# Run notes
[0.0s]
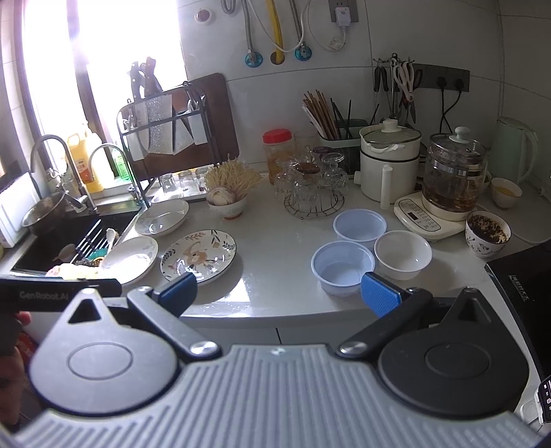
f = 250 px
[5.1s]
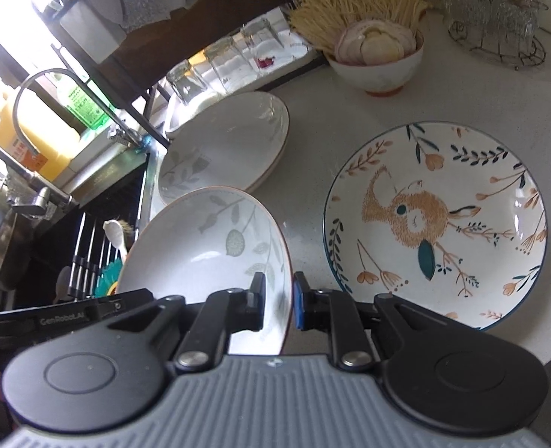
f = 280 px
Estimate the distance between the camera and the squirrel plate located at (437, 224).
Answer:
~8 inches
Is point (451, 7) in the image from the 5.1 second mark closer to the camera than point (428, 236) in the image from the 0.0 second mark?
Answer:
yes
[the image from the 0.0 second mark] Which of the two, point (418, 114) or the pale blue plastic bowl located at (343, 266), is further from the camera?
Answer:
point (418, 114)
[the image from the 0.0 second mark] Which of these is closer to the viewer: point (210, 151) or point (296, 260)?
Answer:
point (296, 260)
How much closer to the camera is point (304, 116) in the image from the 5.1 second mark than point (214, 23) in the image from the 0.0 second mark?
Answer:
11 inches
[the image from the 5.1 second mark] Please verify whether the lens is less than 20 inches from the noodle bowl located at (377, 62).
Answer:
yes
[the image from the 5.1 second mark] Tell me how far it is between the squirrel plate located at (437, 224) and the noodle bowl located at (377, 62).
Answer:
~6 inches
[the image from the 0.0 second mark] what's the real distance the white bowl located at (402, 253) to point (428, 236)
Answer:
~3 inches
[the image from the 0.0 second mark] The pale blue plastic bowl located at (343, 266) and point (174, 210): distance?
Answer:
~21 inches
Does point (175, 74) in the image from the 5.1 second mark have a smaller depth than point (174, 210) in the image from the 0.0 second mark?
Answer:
yes
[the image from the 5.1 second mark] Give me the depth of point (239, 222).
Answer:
~7 inches
